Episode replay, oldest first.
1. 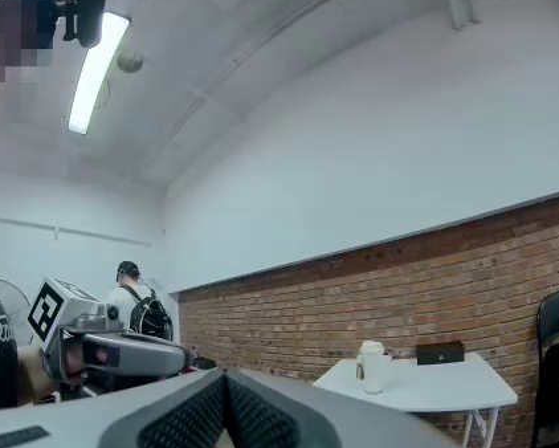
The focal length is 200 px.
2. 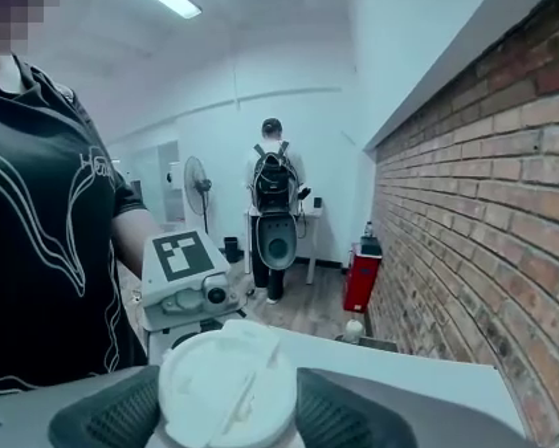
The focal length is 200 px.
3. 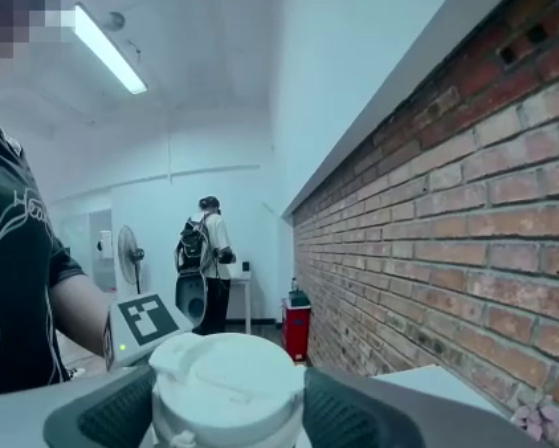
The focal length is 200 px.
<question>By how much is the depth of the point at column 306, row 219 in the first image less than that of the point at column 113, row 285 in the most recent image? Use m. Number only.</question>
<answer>0.67</answer>
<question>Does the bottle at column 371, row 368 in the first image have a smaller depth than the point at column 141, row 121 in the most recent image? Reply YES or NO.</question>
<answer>YES</answer>
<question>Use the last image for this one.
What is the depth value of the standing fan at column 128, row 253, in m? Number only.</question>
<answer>1.82</answer>
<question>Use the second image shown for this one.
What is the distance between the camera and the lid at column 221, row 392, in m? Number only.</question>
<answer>0.07</answer>
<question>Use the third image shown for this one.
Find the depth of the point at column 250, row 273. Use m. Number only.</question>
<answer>2.25</answer>
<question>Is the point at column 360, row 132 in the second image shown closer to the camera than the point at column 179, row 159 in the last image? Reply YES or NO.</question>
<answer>YES</answer>
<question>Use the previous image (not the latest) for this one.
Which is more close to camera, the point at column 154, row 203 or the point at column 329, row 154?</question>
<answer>point at column 329, row 154</answer>
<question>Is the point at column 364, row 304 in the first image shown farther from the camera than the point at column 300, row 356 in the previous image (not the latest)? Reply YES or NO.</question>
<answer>YES</answer>
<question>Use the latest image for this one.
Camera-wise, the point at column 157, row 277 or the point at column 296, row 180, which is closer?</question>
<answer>point at column 296, row 180</answer>
